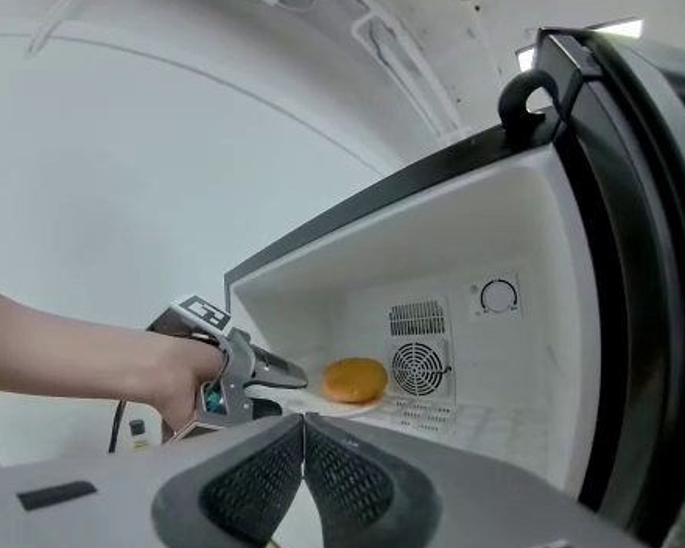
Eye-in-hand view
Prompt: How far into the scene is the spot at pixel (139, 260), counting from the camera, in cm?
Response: 43.3 centimeters

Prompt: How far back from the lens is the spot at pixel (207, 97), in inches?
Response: 25.8 inches

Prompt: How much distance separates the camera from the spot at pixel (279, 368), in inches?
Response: 9.9 inches

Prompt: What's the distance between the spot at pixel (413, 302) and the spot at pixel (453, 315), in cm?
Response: 6.2 centimeters

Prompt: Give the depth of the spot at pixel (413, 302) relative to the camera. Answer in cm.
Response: 34.3 centimeters

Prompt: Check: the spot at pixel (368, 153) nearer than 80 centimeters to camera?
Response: No

